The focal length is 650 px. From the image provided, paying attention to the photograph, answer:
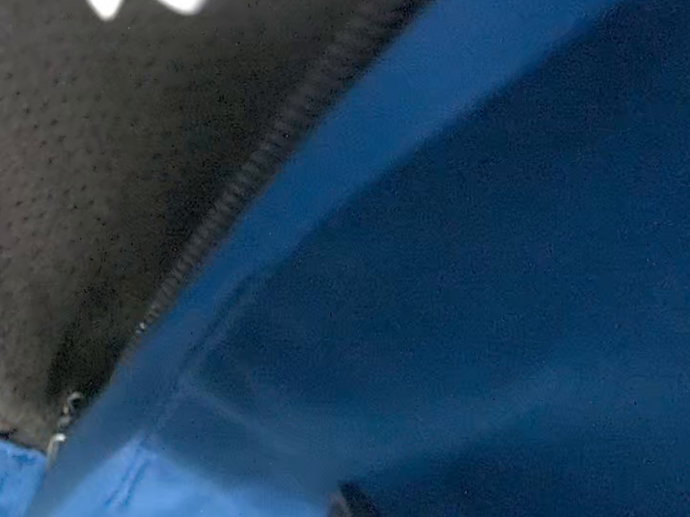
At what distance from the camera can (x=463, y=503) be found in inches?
4.14

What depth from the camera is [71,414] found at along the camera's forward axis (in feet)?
0.341

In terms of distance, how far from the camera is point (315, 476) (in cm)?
10.6

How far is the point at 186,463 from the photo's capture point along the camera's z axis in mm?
106

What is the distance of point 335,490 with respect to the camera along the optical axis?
0.350ft

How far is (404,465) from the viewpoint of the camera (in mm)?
104

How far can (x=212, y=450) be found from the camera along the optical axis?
0.105m
